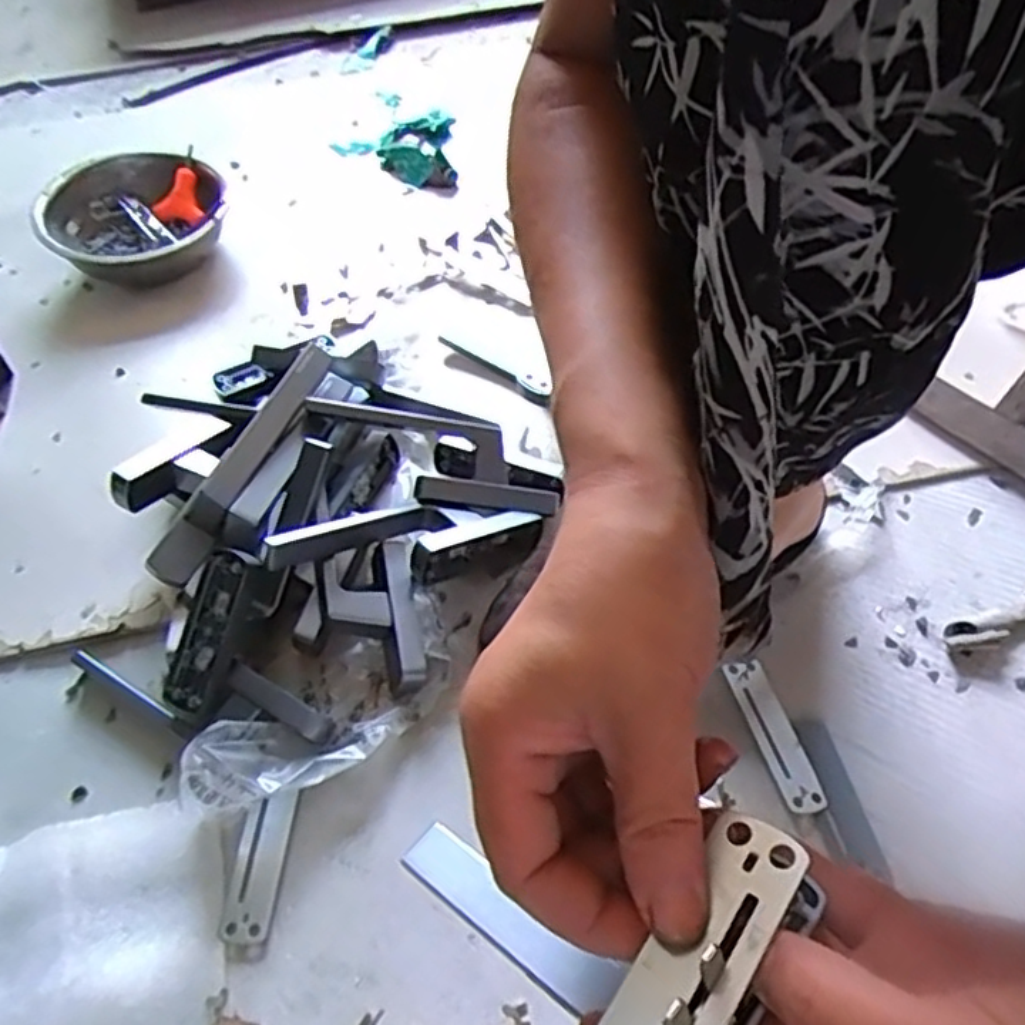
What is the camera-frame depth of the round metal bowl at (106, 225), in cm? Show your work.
Opposite edges: (31, 216), (224, 216)
Actual size across the view ≈ 19.1 cm
Apparent size = 224 − 31 = 193 px
Focal length ≈ 850 px
Distance from the camera = focal length × actual size / apparent size = 850 × 19.1 / 193 = 84.1 cm
